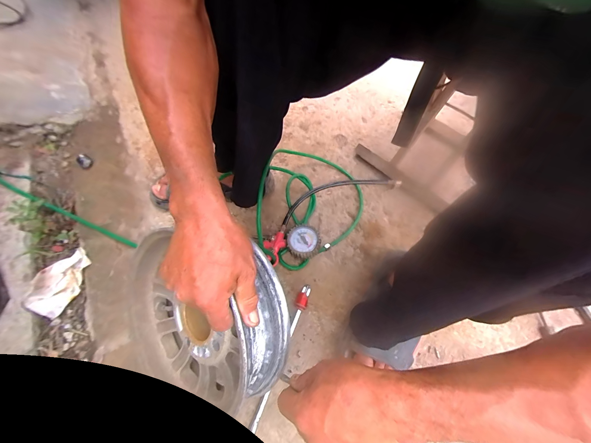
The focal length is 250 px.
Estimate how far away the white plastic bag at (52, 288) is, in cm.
52.0
